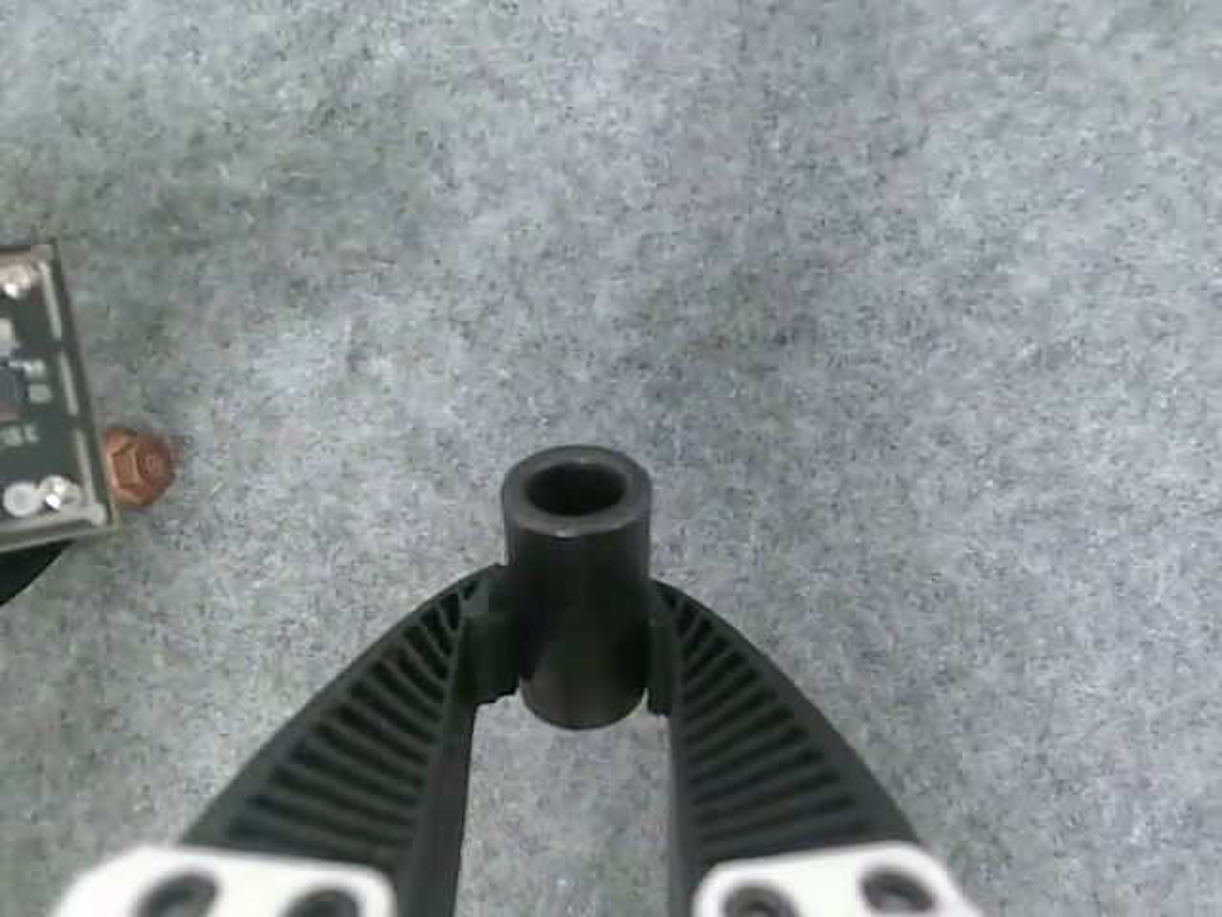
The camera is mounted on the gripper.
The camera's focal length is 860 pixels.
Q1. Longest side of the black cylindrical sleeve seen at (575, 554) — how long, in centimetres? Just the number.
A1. 4.2

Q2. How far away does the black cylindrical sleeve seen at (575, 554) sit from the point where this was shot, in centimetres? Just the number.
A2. 11.0

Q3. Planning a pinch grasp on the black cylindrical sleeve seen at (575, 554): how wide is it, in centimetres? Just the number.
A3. 1.9

